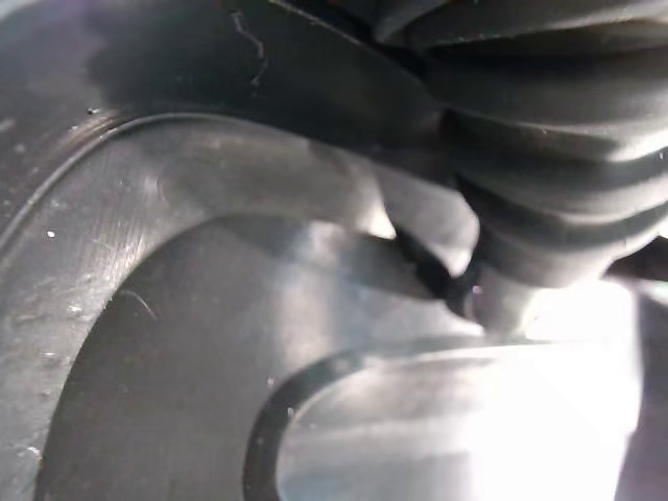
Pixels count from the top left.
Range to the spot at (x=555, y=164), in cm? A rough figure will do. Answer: 6 centimetres
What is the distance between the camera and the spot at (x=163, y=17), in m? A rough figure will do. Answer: 0.07 metres
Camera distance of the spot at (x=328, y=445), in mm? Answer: 120 millimetres
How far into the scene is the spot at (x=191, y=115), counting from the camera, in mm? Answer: 84 millimetres
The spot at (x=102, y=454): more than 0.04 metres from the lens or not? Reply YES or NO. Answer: YES
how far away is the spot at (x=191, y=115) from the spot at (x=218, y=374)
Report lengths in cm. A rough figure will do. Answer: 8 centimetres
